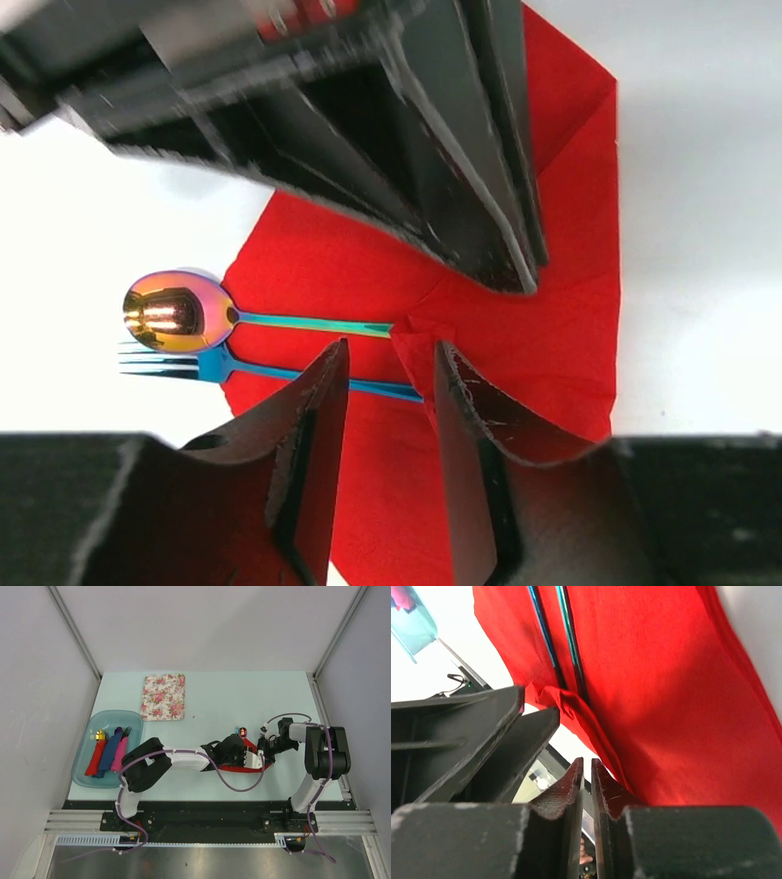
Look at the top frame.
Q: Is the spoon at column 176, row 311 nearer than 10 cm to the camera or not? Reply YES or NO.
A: NO
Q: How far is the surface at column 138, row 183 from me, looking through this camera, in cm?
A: 24.8 cm
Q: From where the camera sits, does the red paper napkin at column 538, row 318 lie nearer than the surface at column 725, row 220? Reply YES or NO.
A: NO
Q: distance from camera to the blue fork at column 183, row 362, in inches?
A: 9.0 in
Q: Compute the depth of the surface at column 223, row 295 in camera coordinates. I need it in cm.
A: 21.7 cm
